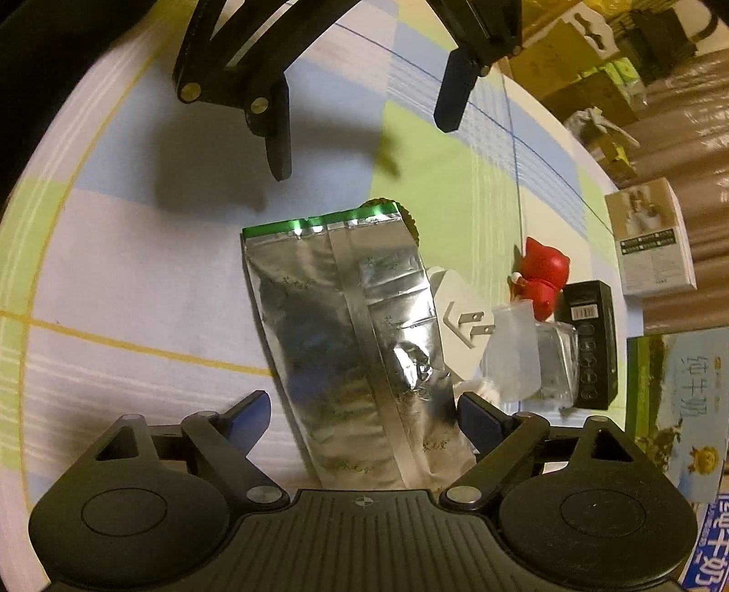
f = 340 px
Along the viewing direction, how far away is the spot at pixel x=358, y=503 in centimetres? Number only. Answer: 5.6
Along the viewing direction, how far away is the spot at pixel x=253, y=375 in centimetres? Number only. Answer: 16.6
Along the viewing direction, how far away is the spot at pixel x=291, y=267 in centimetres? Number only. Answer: 16.6
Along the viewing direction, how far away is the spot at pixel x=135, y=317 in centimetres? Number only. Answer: 13.8
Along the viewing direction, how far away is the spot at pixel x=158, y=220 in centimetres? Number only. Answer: 14.9
